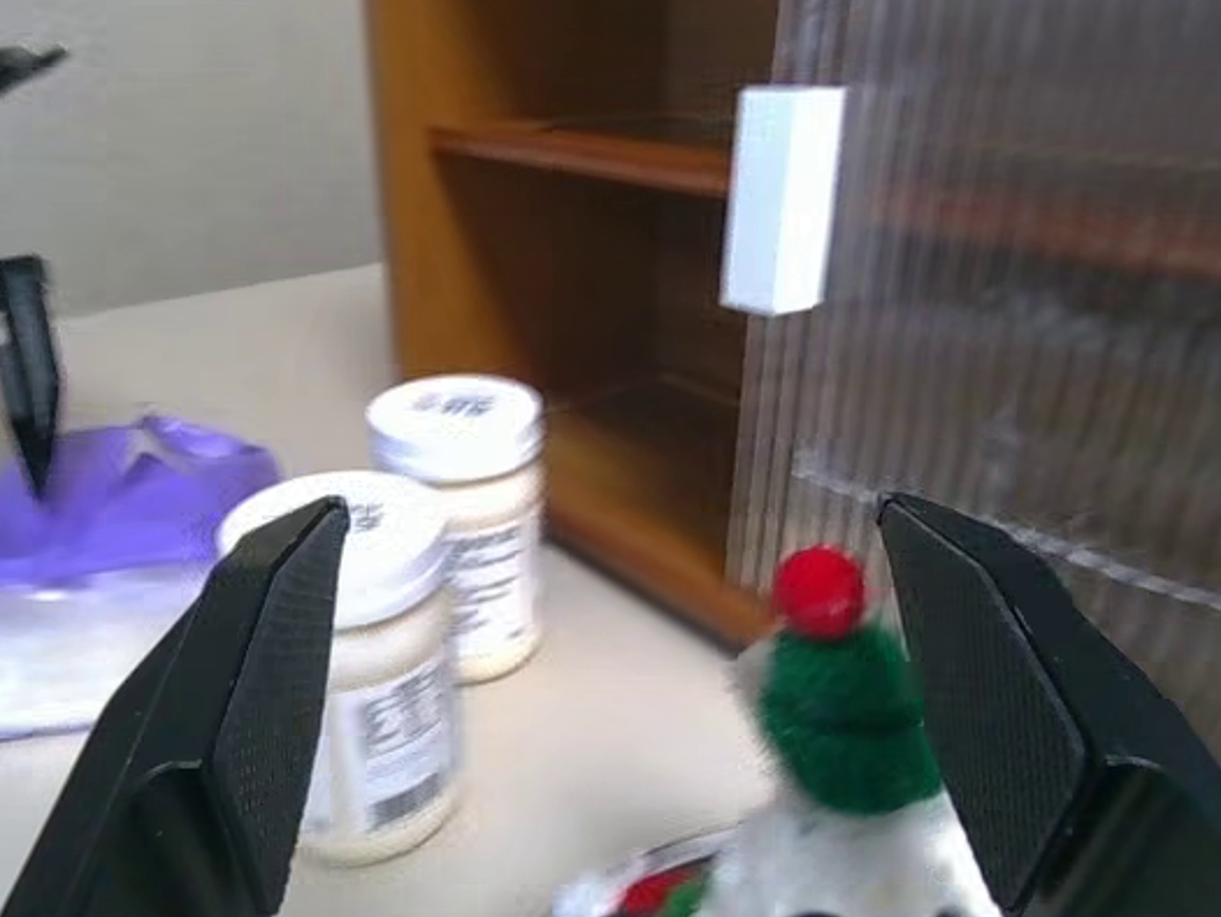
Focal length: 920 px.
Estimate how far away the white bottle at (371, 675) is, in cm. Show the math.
True size: about 10.2 cm
Endpoints: (317, 476), (418, 843)
Size in pixels = sqrt((418 - 317)^2 + (843 - 476)^2) = 381 px
Depth = focal length * true size / size in pixels = 920 * 10.2 / 381 = 24.6 cm
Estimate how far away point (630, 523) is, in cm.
35.8
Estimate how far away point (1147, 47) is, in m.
0.179
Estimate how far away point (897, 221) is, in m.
0.228
